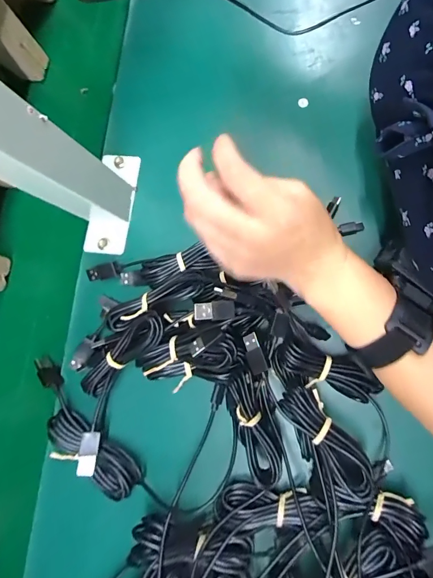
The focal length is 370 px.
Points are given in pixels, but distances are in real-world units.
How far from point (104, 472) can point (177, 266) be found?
177 mm

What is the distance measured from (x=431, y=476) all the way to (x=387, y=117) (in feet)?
0.942

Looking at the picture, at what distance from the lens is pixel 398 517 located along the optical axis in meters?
0.289

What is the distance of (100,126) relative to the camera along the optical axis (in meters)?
0.429

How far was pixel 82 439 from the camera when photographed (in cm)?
35.0

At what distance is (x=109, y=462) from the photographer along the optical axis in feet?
1.194

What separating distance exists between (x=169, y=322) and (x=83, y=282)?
116mm

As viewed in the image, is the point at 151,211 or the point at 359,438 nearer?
the point at 359,438

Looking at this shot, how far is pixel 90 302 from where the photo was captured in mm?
387

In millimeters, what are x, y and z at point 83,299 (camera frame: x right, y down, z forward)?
(-121, 2, 390)

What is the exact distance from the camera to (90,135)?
42.9cm

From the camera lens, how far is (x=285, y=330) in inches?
12.18

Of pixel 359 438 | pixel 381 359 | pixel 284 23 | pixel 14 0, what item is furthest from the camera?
pixel 14 0

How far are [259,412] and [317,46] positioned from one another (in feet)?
1.192

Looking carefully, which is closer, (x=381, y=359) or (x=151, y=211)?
(x=381, y=359)

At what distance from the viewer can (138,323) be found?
0.328 metres

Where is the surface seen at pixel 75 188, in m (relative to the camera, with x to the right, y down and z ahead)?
(-0.100, -0.078, 0.286)

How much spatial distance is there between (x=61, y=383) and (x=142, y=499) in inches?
4.69

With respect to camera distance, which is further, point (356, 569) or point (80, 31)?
point (80, 31)

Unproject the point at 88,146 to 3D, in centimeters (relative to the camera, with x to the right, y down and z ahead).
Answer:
(-14.1, -16.8, 43.0)

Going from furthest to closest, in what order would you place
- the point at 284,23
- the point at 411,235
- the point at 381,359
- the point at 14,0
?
the point at 14,0 → the point at 284,23 → the point at 381,359 → the point at 411,235

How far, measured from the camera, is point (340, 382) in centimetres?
31.2

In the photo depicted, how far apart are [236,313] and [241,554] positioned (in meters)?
0.177
